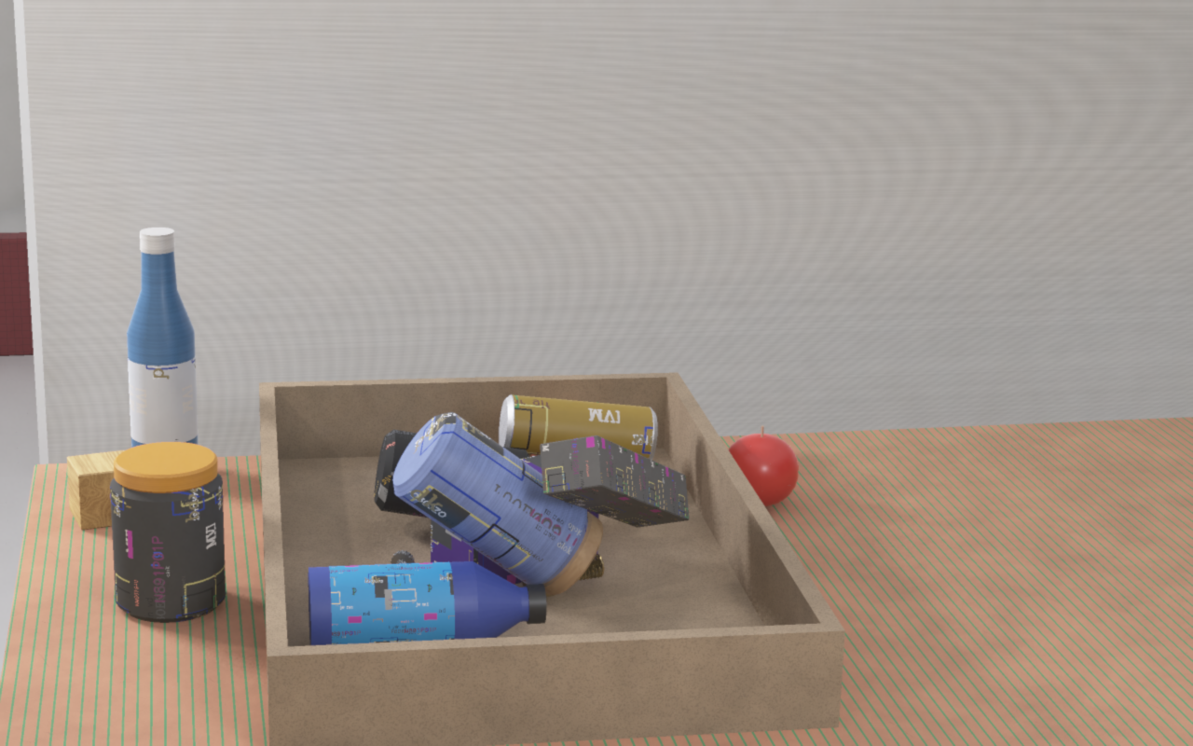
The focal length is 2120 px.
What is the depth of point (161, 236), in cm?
187.5
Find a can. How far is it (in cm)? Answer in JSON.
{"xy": [575, 421], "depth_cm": 184.9}
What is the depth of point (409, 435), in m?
1.80
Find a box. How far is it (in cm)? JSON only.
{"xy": [613, 481], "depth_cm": 156.0}
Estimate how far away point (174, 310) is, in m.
1.89
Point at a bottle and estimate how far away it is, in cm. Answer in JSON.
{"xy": [161, 351], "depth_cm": 189.0}
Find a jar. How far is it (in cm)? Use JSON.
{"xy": [496, 504], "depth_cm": 157.6}
